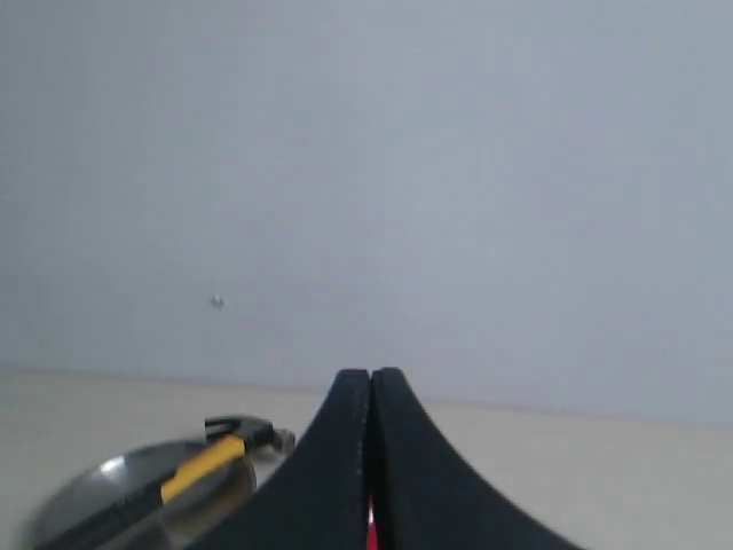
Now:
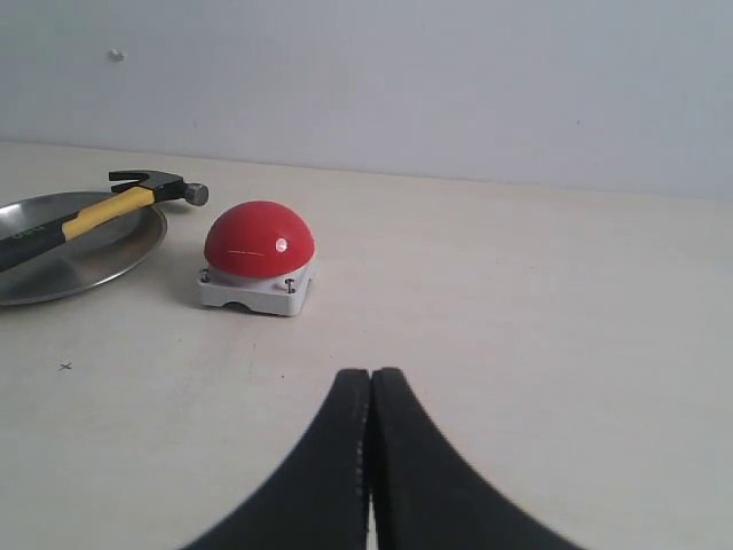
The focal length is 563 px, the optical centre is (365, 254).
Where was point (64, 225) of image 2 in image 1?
[163, 486]
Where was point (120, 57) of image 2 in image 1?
[221, 303]
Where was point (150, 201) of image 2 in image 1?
[241, 453]
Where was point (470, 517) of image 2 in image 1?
on the gripper
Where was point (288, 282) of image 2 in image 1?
out of view
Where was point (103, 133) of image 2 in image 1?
[202, 372]
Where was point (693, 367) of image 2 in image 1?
out of view
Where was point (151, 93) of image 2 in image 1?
[247, 336]
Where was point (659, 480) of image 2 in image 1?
out of view
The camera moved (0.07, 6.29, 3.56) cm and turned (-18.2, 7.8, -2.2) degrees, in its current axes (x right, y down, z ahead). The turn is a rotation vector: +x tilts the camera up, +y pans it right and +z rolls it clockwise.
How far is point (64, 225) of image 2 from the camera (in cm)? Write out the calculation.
In image 1: (163, 486)
Lens distortion: small
Without the rotation = (163, 486) rotated by (18.2, -7.8, 2.2) degrees = (85, 294)
Disparity in y = 294 - 225 = 69 px
Pixels from centre = 294 - 254 = 40 px
Depth = (focal length * move down - pixels from centre * move ahead) / disparity = (563 * 6.29 - 40 * 3.56) / 69 = (3541.27 - 142.4) / 69 = 3398.87 / 69 = 49.3 cm
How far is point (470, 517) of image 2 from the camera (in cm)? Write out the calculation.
In image 1: it moves with the camera, so can't triangulate
Estimated depth: about 6.7 cm
